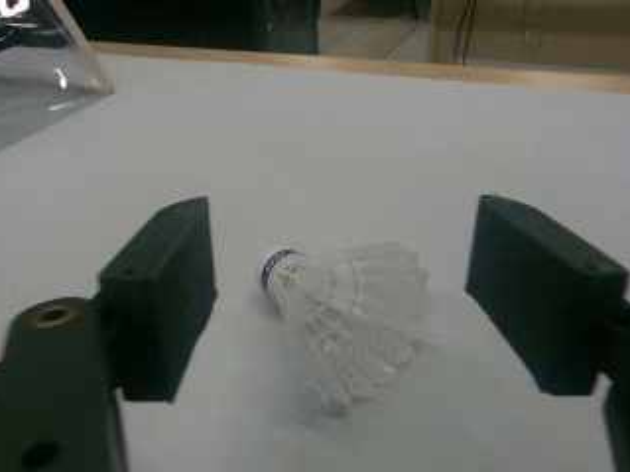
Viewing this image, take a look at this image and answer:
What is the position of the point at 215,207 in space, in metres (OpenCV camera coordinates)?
(-0.064, -0.019, 0.278)

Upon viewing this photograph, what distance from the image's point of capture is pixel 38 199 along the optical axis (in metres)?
0.299

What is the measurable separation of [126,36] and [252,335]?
4.487ft

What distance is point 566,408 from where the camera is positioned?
161 millimetres

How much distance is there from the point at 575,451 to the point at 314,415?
0.307 ft

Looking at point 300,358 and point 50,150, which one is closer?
point 300,358

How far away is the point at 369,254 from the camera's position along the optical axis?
0.180 m

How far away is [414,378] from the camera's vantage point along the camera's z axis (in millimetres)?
176

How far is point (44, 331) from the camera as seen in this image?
0.212 feet

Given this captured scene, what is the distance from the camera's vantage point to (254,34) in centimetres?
163.4

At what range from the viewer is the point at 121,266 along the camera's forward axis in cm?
7.4

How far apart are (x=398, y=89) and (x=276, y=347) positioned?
298mm

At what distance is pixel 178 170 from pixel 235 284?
13.2cm

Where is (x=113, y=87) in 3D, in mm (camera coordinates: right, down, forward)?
(-211, -156, 444)

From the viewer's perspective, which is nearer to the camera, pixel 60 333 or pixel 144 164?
pixel 60 333

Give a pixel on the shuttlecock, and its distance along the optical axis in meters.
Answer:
(349, 315), 0.197 meters

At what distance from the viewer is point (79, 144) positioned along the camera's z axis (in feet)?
1.182

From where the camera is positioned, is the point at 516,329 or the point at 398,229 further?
the point at 398,229
